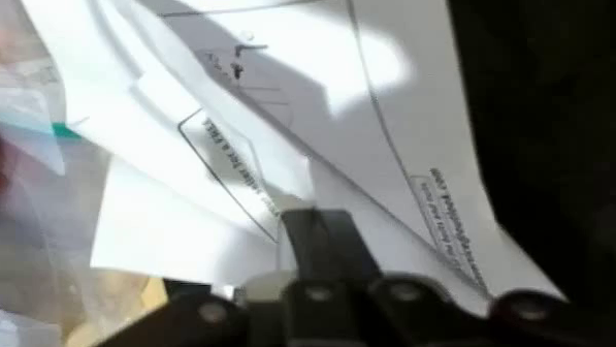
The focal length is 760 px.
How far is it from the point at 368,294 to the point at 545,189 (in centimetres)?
19.7

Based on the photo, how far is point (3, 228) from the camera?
505 millimetres

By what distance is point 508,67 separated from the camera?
11.42 inches

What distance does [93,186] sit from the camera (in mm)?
458

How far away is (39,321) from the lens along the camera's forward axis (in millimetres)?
452

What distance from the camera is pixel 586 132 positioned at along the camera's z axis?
296 millimetres

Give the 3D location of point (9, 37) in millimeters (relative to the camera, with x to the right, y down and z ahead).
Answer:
(-179, -82, 436)

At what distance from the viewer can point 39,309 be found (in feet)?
1.548

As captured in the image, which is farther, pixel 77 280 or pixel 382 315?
pixel 77 280

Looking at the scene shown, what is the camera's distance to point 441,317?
126mm

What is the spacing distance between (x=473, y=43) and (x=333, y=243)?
16.0cm

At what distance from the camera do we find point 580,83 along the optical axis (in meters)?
0.287

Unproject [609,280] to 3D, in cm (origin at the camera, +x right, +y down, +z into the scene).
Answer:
(11.9, 4.3, 32.8)

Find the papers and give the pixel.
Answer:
(345, 74)

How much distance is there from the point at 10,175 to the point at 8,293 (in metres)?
0.081
